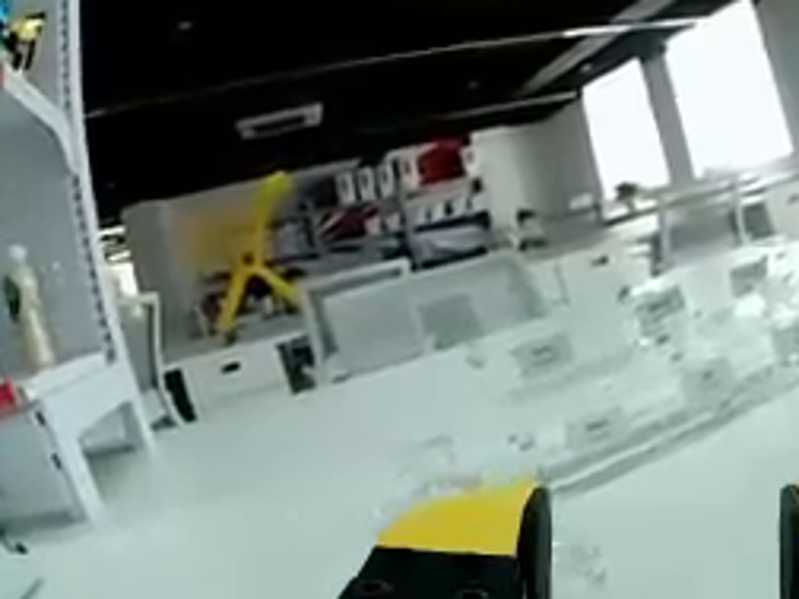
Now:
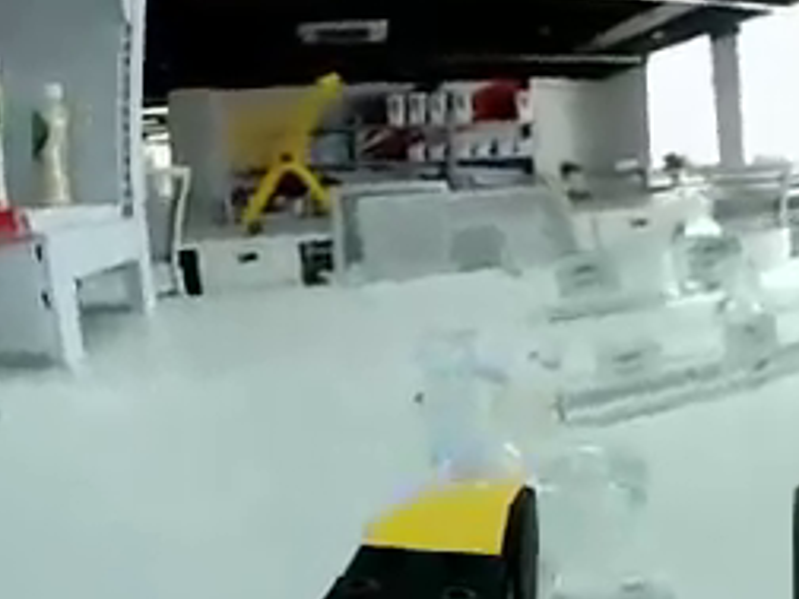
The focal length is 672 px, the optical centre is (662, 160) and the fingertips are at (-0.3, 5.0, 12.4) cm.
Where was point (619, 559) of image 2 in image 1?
out of view
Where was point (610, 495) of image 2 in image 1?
[578, 582]
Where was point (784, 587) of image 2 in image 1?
[772, 593]
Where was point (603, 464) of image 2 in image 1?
[570, 555]
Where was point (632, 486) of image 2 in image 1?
[595, 574]
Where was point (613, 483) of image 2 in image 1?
[578, 572]
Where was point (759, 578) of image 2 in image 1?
out of view
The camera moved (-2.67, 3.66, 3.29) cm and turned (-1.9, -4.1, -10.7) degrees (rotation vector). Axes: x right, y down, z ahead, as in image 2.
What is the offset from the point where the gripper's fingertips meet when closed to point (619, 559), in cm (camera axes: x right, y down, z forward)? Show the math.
Same point in image 1: out of view, so can't triangulate
Depth by eye ≈ 17.5 cm
Right of the camera ≈ -1.3 cm
Down from the camera ≈ 11.9 cm
Offset = (right, down, depth) - fingertips = (-1.3, 11.9, 17.5) - (-0.3, 5.0, 12.4) = (-1.0, 6.9, 5.1) cm
Between the fingers? no
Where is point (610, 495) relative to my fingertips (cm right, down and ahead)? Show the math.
Same point in image 1: (578, 582)
Lens distortion: too large to triangulate
Depth by eye ≈ 17.6 cm
Right of the camera ≈ -1.5 cm
Down from the camera ≈ 9.7 cm
Offset = (right, down, depth) - fingertips = (-1.5, 9.7, 17.6) - (-0.3, 5.0, 12.4) = (-1.2, 4.7, 5.2) cm
Between the fingers? no
